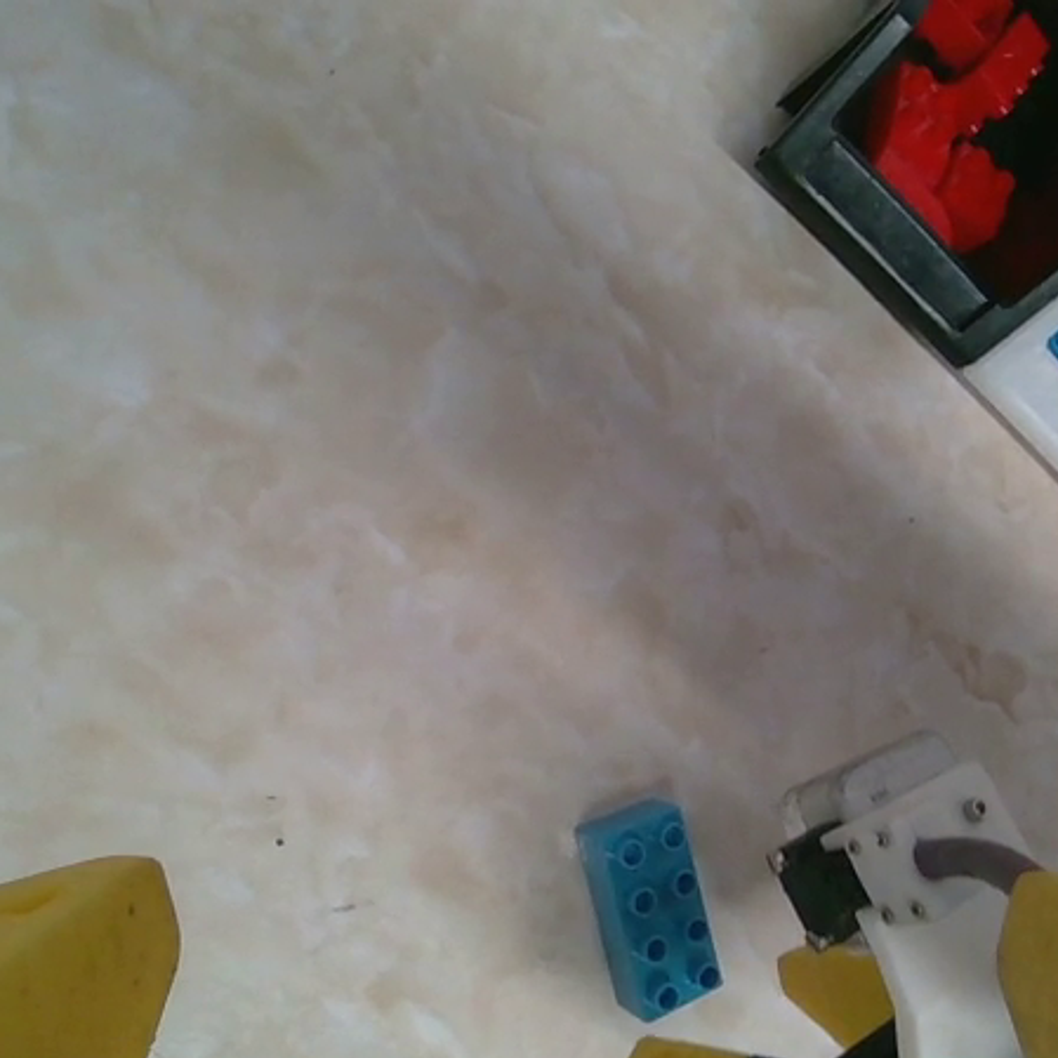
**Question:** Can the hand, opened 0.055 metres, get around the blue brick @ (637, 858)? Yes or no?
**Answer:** Yes

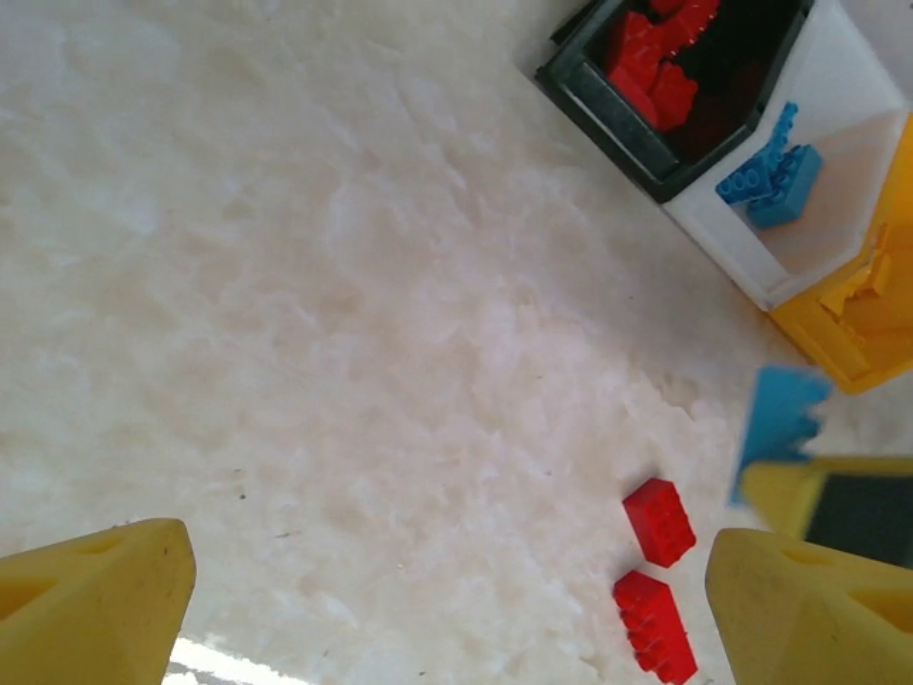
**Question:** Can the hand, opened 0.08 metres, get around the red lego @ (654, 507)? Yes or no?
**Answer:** Yes

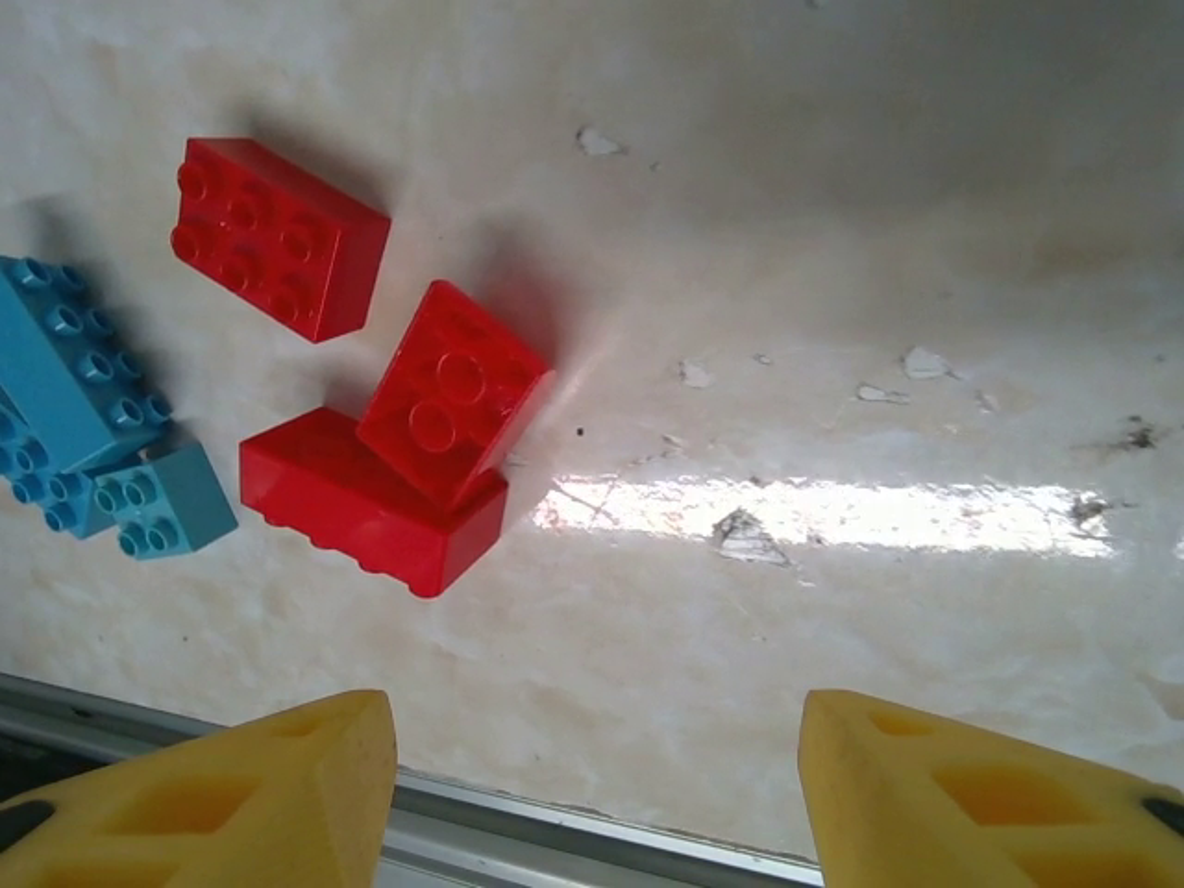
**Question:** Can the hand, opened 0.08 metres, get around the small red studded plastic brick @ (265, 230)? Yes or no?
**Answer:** Yes

